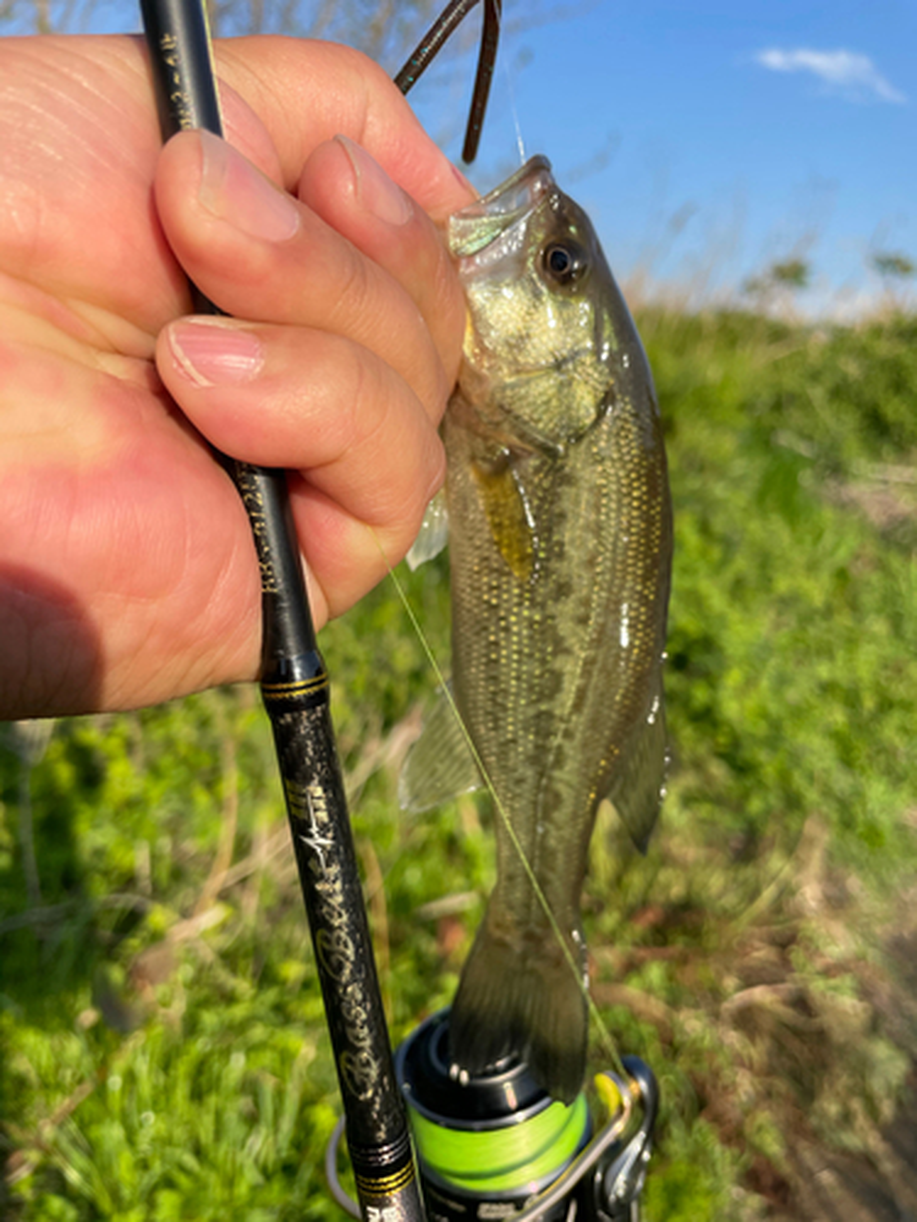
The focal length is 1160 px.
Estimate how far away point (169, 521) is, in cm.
26.2
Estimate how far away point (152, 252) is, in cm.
26.2
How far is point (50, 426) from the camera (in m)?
0.25
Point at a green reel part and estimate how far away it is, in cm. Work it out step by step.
Position in the image: (504, 1149)
Edge pixels: (421, 1159), (588, 1135)
Span in pixels = √((588 - 421)² + (1159 - 1135)²) = 169 px
True span ≈ 4.2 cm
Depth = focal length · true span / span in pixels = 1160 · 4.2 / 169 = 28.8 cm
